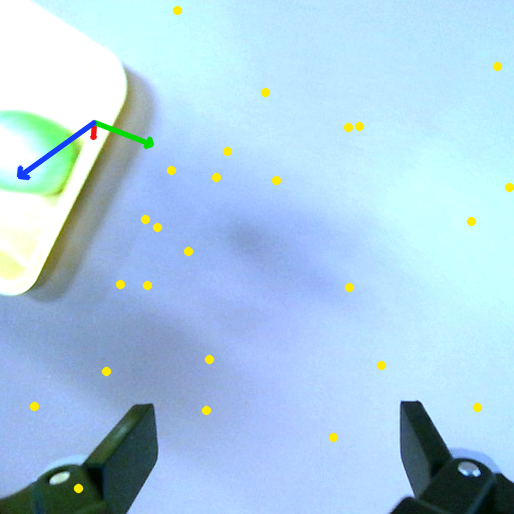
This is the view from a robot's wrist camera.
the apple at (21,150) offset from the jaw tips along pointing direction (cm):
21.0
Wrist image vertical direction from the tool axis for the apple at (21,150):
up
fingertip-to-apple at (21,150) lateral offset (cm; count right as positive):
-23.2
